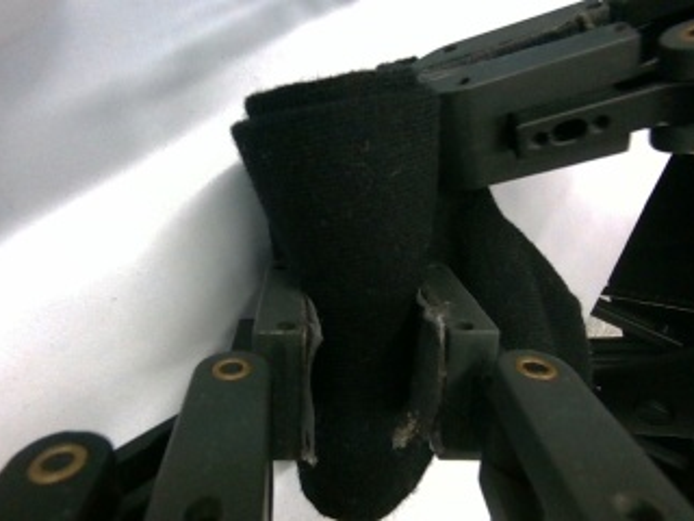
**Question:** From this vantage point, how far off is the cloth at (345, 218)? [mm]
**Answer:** Maybe 75 mm.

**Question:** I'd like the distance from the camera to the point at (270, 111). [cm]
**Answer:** It's 7 cm away.

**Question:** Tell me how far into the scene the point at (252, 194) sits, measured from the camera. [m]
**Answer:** Roughly 0.12 m.

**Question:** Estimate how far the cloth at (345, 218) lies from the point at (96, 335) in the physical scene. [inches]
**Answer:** Looks like 2 in.

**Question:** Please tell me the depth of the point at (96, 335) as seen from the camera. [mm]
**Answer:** Estimated at 92 mm.

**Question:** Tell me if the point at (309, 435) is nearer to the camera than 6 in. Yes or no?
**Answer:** Yes.

